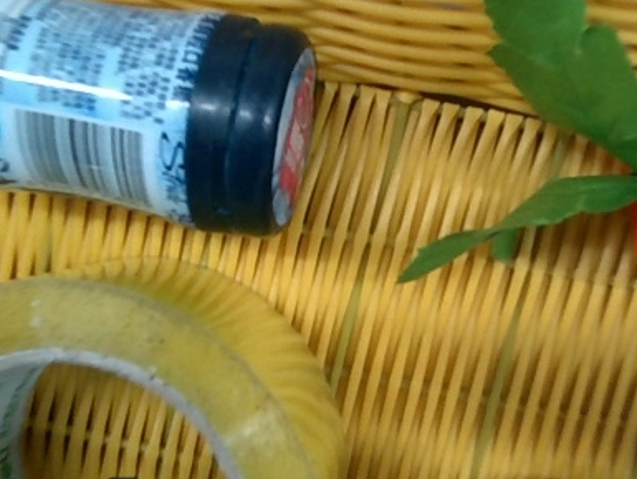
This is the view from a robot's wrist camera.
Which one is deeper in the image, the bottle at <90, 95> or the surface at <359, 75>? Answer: The surface at <359, 75>
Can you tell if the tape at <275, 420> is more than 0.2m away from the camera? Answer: No
